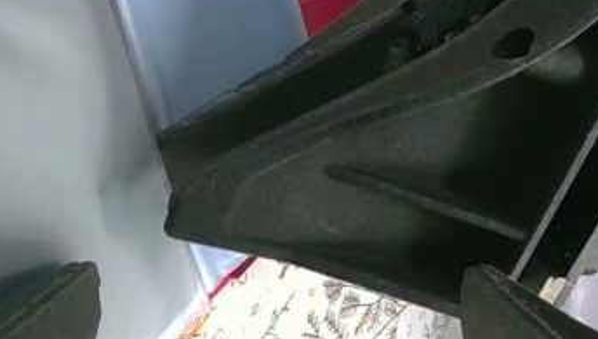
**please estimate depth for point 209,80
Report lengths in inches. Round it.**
8 inches

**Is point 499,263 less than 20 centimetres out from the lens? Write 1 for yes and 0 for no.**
1

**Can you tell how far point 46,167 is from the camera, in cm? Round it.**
15 centimetres

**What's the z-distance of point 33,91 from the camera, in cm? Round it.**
14 centimetres

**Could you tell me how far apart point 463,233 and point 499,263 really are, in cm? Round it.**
1 centimetre

